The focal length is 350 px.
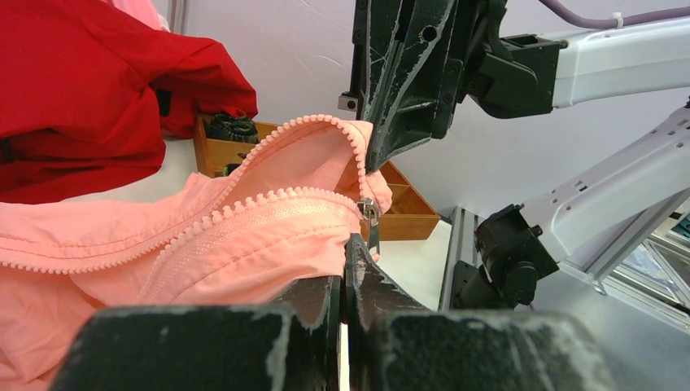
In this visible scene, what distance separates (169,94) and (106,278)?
36.8 cm

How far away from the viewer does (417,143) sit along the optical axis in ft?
0.722

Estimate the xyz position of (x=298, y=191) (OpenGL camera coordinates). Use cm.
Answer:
(-1.9, 0.2, -13.1)

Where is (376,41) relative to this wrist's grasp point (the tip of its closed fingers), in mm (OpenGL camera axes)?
(16, 103, -41)

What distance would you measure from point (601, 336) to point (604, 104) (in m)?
0.380

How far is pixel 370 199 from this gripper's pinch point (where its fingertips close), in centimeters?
3.0

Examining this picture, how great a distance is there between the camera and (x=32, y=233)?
0.674 ft

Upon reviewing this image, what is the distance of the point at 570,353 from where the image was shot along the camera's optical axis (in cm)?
3.1

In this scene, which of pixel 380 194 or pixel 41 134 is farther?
pixel 41 134

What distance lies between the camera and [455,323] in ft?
0.107

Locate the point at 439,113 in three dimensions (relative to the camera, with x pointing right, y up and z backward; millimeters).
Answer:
(57, 53, -224)

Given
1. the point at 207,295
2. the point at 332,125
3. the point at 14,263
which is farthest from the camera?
the point at 14,263

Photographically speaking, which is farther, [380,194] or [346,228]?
[380,194]

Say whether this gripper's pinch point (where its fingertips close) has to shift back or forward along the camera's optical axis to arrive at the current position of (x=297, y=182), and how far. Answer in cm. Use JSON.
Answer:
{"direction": "forward", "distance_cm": 3.2}

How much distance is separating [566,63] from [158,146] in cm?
45.5

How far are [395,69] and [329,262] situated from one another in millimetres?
119

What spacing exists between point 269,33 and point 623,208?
2.222 feet

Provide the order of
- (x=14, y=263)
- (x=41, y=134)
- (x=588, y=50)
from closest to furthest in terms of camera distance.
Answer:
(x=14, y=263) → (x=588, y=50) → (x=41, y=134)

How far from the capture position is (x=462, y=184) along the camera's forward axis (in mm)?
724

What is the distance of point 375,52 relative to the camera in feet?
0.619

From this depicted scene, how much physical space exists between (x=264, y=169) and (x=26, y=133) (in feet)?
0.985

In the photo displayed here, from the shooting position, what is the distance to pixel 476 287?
0.441m

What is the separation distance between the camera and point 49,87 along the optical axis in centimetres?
32.0

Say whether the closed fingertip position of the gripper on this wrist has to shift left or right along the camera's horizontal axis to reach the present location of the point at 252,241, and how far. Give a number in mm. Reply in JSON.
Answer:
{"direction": "left", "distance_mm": 31}

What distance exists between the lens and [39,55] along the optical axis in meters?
0.327

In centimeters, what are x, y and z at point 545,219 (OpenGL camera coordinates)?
(21.1, -2.5, -37.8)

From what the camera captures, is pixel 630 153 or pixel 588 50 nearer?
pixel 588 50
